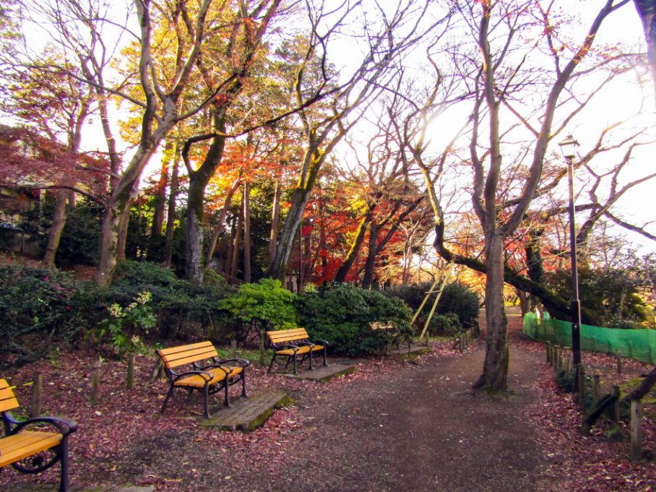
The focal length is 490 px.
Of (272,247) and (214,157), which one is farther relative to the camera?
(272,247)

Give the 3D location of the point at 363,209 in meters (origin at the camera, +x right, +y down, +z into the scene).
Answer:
(1.86, -1.92, 25.36)

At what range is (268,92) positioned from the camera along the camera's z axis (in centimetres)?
1590

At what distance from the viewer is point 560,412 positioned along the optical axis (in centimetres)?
785

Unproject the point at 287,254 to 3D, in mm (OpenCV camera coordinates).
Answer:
(-1389, 294, 16521)

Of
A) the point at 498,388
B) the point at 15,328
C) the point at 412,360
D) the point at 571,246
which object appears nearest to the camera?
the point at 15,328

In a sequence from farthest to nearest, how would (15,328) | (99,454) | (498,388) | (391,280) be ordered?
(391,280)
(498,388)
(15,328)
(99,454)

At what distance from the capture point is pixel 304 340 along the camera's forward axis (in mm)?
11520

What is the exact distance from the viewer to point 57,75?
13008 mm

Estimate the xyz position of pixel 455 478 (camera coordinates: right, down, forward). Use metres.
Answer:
(1.31, 2.38, 4.99)

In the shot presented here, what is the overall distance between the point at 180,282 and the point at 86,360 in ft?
17.5

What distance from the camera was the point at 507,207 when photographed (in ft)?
58.8

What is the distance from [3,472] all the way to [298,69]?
45.4 feet

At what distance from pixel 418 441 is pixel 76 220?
2125cm

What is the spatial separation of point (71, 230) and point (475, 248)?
19.5m

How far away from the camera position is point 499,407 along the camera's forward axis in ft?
26.5

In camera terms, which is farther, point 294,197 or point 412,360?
point 294,197

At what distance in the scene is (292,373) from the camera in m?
9.77

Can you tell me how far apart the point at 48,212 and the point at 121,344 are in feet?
55.2

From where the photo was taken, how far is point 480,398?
28.4 ft

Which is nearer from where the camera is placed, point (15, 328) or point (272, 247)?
point (15, 328)

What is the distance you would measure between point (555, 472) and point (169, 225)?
23.9m

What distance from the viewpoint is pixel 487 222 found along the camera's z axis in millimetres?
9461
